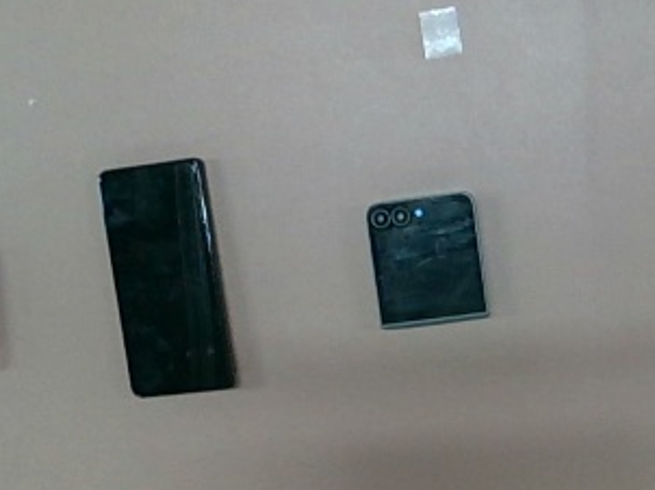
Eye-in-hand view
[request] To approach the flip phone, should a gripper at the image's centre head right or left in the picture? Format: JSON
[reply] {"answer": "right"}
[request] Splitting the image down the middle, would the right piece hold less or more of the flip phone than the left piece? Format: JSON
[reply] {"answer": "more"}
